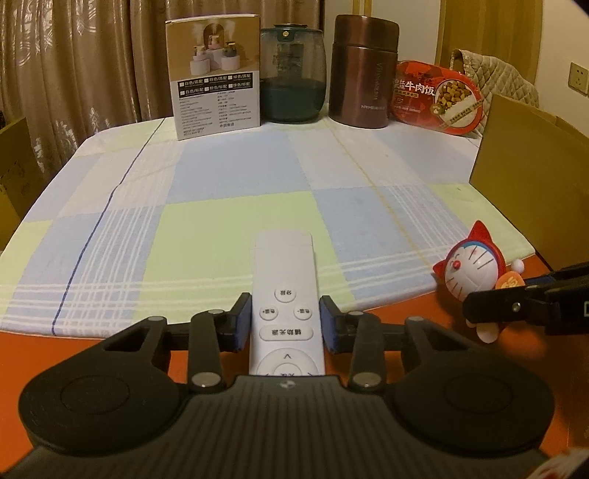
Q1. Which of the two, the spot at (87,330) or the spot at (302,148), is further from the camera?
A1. The spot at (302,148).

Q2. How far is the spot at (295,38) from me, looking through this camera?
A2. About 33.3 cm.

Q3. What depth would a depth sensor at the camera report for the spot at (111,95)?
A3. About 100.8 cm.

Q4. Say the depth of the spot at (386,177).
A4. About 30.2 cm.

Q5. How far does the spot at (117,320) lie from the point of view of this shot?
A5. About 15.5 cm.

